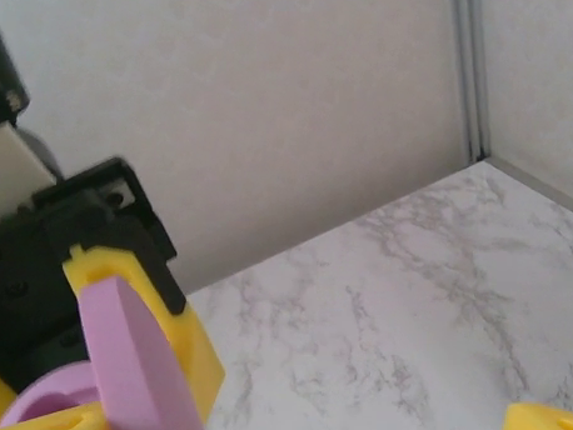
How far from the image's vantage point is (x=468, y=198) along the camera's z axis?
0.763 meters

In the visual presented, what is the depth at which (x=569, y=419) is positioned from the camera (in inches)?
3.06

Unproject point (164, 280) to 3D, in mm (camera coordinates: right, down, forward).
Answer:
(-36, 20, 149)

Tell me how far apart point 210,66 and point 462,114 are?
44.2 centimetres

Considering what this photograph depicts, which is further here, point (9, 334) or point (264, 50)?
point (264, 50)

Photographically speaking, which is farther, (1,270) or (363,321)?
(363,321)

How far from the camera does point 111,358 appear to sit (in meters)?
0.090

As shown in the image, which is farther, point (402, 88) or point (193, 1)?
point (402, 88)

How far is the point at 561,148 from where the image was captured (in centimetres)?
69.2

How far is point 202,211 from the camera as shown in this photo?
78.5cm

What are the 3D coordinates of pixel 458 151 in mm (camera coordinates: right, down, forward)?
(319, -117, 901)

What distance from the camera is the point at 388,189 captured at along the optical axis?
34.96 inches

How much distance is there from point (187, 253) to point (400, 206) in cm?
35.6

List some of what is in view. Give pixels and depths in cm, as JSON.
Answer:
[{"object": "lid", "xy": [148, 406], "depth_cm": 8.3}]

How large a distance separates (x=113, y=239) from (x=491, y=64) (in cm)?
76.4

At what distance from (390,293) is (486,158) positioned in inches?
15.33

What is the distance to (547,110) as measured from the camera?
27.17 inches

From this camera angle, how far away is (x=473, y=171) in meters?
0.818
